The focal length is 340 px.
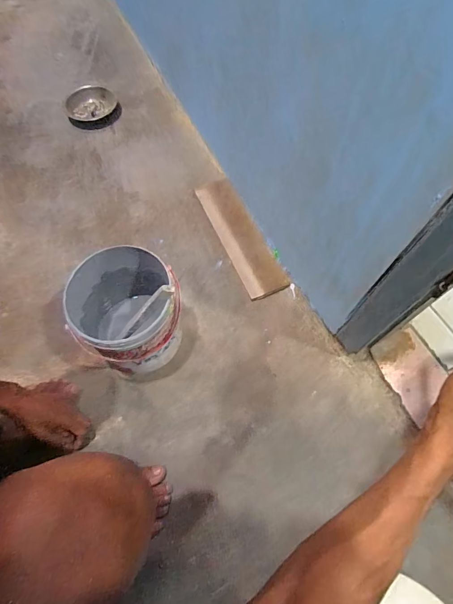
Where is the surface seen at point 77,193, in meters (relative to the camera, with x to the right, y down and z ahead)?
(-0.398, -0.289, 0.912)

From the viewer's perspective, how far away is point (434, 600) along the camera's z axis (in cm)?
53.3

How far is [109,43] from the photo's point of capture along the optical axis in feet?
3.977

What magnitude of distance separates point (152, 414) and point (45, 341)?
0.908 feet

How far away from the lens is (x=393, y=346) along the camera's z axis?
2.307 ft

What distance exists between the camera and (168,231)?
2.789 ft

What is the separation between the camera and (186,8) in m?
1.085

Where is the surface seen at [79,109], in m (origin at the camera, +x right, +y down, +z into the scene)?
(-0.452, -0.590, 1.051)

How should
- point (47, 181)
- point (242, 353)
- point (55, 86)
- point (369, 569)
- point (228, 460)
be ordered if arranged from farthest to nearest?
point (55, 86) → point (47, 181) → point (242, 353) → point (228, 460) → point (369, 569)

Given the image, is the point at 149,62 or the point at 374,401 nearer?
the point at 374,401

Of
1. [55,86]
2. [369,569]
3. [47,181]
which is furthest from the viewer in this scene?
[55,86]

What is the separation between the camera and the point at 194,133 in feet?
3.314

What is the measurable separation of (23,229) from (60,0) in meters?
1.191

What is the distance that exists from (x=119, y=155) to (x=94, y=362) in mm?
619

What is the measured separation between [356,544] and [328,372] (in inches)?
17.28

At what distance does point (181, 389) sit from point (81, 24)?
4.752ft

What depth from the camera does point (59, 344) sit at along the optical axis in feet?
2.336

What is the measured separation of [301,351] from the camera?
2.356ft

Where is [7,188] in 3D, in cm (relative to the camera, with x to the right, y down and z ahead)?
(-58.3, -30.2, 91.0)

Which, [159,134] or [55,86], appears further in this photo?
[55,86]

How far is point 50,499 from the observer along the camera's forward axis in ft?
0.677

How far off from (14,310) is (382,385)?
785mm

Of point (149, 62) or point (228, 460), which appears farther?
point (149, 62)
